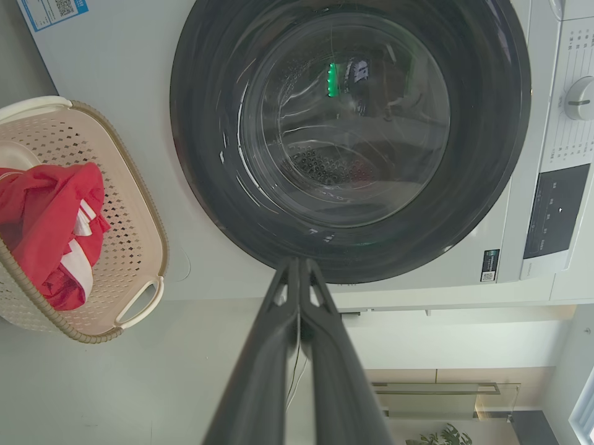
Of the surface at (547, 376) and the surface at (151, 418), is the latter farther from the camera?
no
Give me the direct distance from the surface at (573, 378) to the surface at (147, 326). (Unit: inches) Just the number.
180.4
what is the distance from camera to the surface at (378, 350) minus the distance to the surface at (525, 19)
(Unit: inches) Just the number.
132.2
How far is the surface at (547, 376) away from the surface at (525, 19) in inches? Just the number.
187.8
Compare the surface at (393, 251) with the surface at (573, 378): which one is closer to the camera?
surface at (393, 251)
